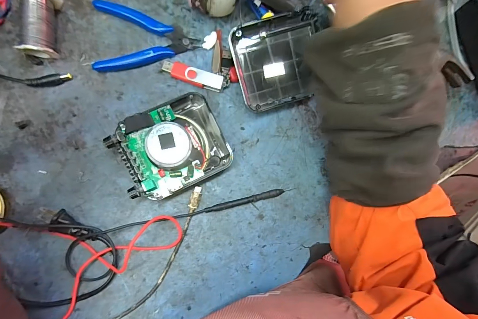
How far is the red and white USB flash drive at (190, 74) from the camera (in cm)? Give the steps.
Opposite edges: (162, 65), (226, 86)
True size: about 8.3 cm
Size in the image = sqrt((226 - 162)^2 + (86 - 65)^2) = 67 px
Focal length: about 270 px
Distance from the camera = focal length * true size / size in the image = 270 * 8.3 / 67 = 33.4 cm
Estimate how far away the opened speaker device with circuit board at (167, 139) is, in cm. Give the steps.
Opposite edges: (128, 195), (230, 146)
True size: about 12.9 cm
Size in the image = sqrt((230 - 128)^2 + (195 - 146)^2) = 113 px
Distance from the camera = focal length * true size / size in the image = 270 * 12.9 / 113 = 30.8 cm
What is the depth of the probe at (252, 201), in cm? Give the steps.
Opposite edges: (204, 211), (292, 189)
True size: about 11.3 cm
Size in the image = sqrt((292 - 204)^2 + (211 - 189)^2) = 91 px
Distance from the camera = focal length * true size / size in the image = 270 * 11.3 / 91 = 33.5 cm
